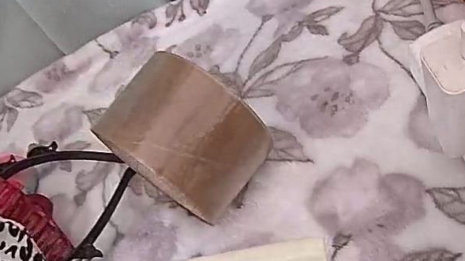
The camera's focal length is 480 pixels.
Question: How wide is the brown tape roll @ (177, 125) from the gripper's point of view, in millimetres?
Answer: approximately 78 millimetres

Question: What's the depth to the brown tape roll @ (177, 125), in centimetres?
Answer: approximately 22.4 centimetres

